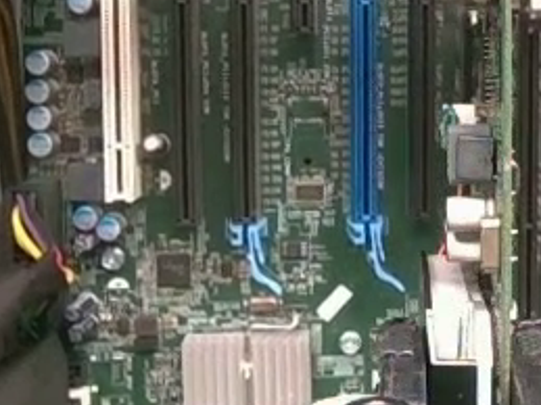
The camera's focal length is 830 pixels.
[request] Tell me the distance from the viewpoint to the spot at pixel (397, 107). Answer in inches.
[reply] 11.2
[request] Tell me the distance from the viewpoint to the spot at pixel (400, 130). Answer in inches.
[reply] 11.3
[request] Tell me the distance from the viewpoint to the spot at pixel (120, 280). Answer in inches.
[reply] 12.0
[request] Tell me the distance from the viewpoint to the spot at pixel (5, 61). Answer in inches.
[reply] 11.1
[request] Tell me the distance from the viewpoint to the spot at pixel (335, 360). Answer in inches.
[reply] 11.9
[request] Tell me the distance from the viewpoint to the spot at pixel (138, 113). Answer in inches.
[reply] 11.4
